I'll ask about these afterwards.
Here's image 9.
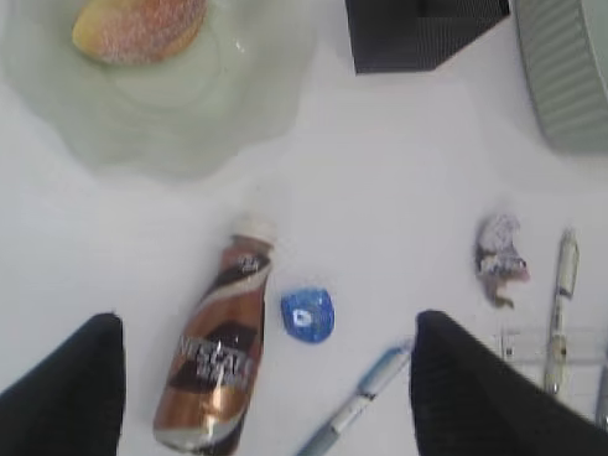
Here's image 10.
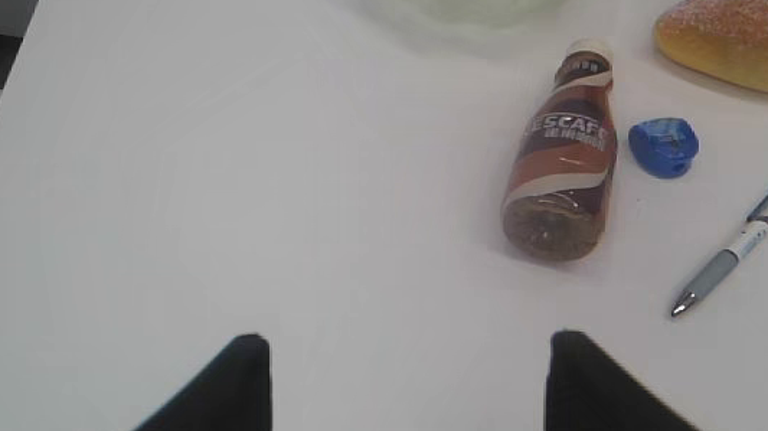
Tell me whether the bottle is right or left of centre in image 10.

right

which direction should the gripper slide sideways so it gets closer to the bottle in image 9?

left

